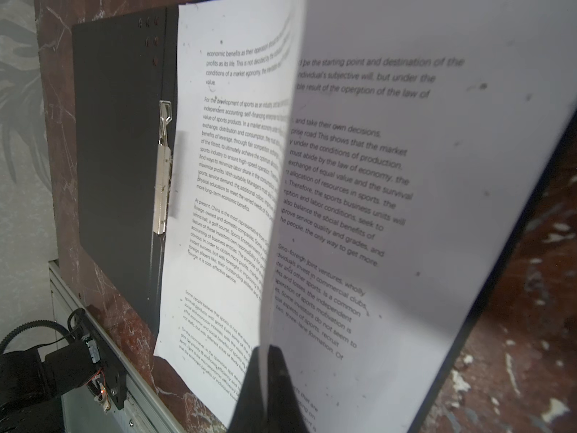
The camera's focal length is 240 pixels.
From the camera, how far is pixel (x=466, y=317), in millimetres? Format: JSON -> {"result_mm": 111}
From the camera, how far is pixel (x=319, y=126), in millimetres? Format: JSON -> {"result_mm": 135}
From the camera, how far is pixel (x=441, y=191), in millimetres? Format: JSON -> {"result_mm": 110}
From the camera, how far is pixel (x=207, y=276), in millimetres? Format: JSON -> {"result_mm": 200}
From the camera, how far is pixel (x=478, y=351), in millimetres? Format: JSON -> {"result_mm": 113}
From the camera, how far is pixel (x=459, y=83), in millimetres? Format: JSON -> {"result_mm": 103}
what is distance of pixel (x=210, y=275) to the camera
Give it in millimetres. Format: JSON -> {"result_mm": 197}
